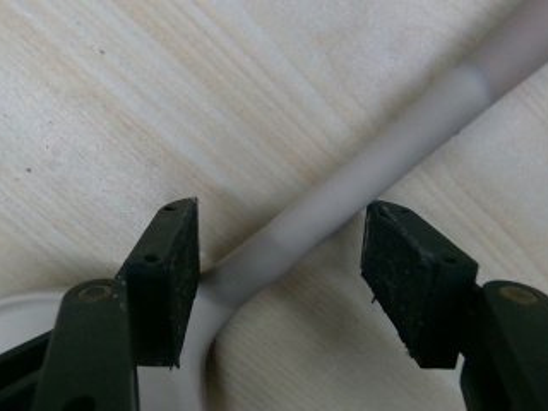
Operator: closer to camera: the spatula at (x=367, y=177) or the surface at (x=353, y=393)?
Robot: The spatula at (x=367, y=177) is the nearer one.
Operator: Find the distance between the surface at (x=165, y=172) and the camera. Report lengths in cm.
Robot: The surface at (x=165, y=172) sits about 11.5 cm away.
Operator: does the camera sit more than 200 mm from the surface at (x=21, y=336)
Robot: nope
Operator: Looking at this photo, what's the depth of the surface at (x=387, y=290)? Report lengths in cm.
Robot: The camera is 8.5 cm from the surface at (x=387, y=290).
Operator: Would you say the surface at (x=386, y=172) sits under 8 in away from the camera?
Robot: yep
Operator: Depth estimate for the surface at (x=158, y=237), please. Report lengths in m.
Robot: 0.076 m.
